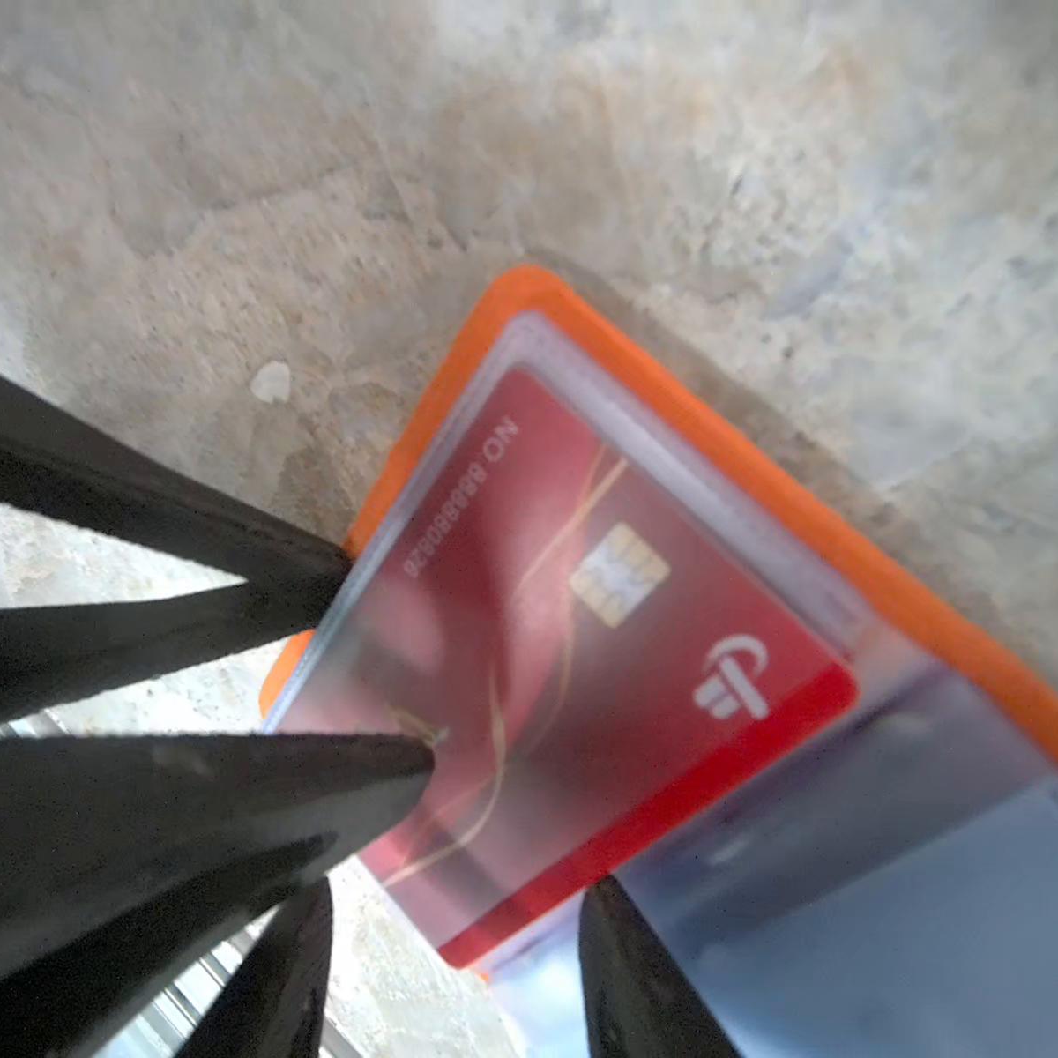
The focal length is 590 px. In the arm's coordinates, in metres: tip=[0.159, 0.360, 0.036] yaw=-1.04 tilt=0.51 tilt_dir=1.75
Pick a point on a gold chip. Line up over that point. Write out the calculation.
Gold chip: pixel (619, 572)
Where the gripper would land: (458, 876)
Offset right in the image ≈ 0.022 m
Offset up in the image ≈ 0.054 m
Image right, in the arm's axes = (cos(yaw), sin(yaw)) = (cos(-1.04), sin(-1.04)) = (0.506, -0.862)
Image up, in the arm's axes = (-sin(yaw), cos(yaw)) = (0.862, 0.506)
Move = offset right · image right + offset up · image up = 0.022 · (0.506, -0.862) + 0.054 · (0.862, 0.506) = (0.058, 0.008) m
Goal = tip + move = (0.159, 0.360) + (0.058, 0.008) = (0.217, 0.368) m
Length of the move = √(0.058² + 0.008²) = 0.059 m
Lined up to begin with (within 0.02 m)? 0.059 ≥ 0.02, so no
